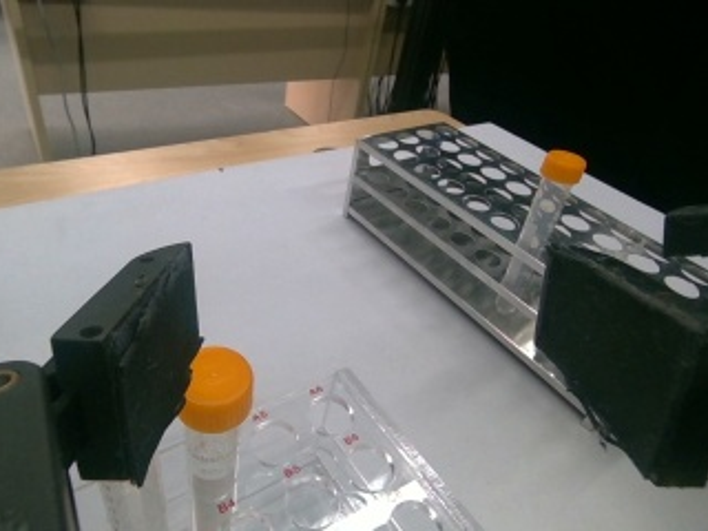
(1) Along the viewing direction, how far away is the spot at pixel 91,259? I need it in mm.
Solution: The spot at pixel 91,259 sits about 321 mm away.
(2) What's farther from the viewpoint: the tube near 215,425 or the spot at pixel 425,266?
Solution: the spot at pixel 425,266
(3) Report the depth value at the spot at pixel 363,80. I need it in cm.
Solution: 184.8 cm from the camera.
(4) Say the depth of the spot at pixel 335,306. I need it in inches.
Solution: Roughly 13.0 in from the viewpoint.
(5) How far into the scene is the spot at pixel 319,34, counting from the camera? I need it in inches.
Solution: The camera is 65.2 in from the spot at pixel 319,34.
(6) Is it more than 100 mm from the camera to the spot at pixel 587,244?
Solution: Yes.
